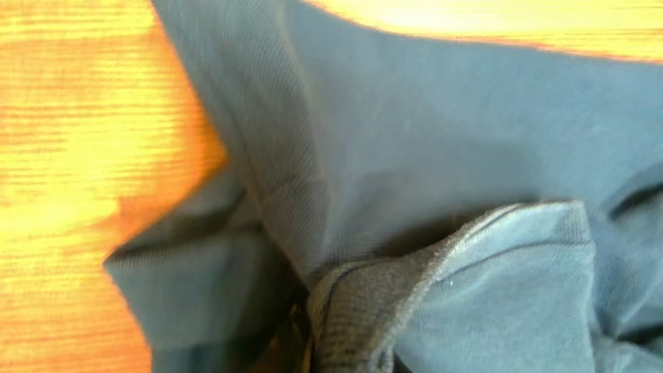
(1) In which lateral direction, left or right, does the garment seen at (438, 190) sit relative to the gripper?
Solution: Compared with the jaws, the garment is off to the right.
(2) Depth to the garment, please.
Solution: The garment sits 201 mm from the camera.
